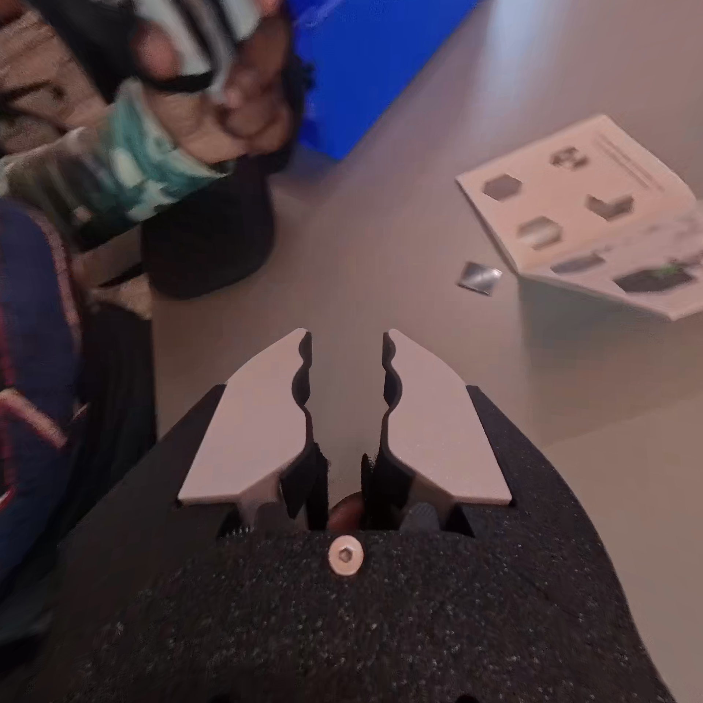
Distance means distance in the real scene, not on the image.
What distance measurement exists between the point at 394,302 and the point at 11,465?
0.239 meters

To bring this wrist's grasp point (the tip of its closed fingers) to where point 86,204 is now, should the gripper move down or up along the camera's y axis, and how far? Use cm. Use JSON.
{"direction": "up", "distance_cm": 11.6}

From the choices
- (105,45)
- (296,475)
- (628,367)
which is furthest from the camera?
(628,367)

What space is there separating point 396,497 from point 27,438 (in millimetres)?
205

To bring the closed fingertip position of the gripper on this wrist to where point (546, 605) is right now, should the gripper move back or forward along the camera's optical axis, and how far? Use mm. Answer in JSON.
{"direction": "back", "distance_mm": 100}

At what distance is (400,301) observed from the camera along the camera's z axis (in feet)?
0.729

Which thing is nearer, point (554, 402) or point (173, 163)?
point (554, 402)

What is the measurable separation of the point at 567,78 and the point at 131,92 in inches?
13.39

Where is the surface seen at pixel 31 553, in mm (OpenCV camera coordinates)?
(-192, 121, 177)

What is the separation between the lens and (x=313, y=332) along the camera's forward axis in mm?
230

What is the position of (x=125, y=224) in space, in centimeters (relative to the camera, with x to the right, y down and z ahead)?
(-21.2, -11.9, 27.7)

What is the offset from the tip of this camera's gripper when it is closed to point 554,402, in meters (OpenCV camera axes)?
(0.126, 0.039, 0.036)

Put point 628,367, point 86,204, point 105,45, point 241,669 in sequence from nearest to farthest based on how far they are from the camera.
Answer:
1. point 241,669
2. point 105,45
3. point 628,367
4. point 86,204

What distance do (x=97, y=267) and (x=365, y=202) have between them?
1.126ft

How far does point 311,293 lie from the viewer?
241mm

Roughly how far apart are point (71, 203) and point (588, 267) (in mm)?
386

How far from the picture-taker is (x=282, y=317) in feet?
0.787

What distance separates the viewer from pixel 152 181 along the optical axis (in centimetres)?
23.8

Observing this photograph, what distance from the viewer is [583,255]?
0.618 feet

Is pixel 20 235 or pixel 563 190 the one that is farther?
pixel 563 190

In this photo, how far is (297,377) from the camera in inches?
3.83

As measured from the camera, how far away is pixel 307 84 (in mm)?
203

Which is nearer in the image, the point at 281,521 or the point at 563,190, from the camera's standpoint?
the point at 281,521

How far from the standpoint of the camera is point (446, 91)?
0.275m

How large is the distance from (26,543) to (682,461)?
1.187 ft

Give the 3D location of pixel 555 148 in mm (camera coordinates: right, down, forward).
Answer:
(160, -160, 231)

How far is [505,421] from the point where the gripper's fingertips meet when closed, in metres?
0.082
